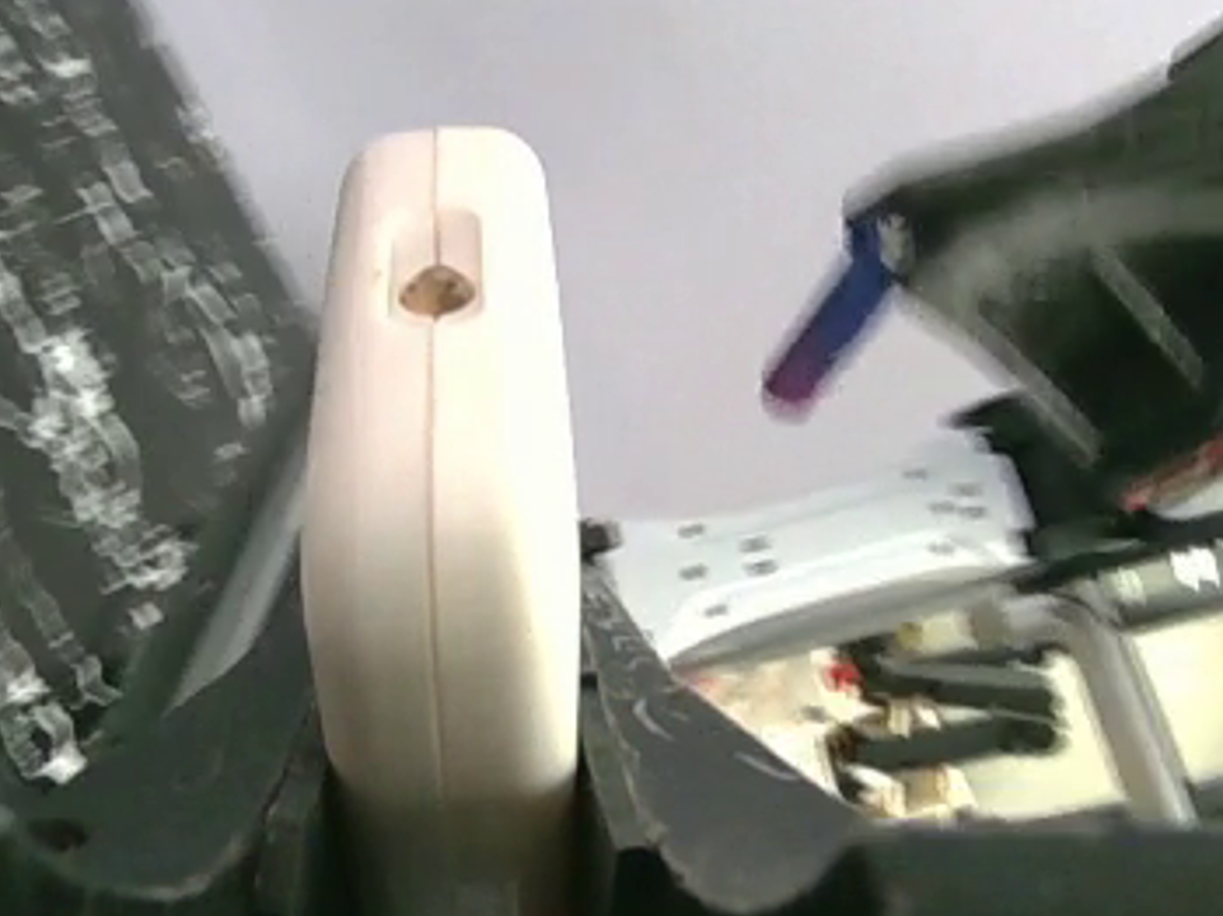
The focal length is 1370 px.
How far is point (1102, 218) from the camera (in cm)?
21.3
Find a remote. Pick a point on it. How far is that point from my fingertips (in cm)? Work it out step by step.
Where the fingertips would meet: pixel (462, 588), depth ≈ 14.9 cm
Remote: pixel (449, 571), depth ≈ 7.8 cm
Forward = object depth − fingertip depth = 7.8 − 14.9 = -7.1 cm
Right of the fingertips ≈ 0.0 cm
Down from the fingertips ≈ -1.0 cm
Total distance = √(forward² + right² + down²) = √((-7.1)² + 0.0² + (-1.0)²) = 7.2 cm
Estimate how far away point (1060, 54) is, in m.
0.748
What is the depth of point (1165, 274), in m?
0.231
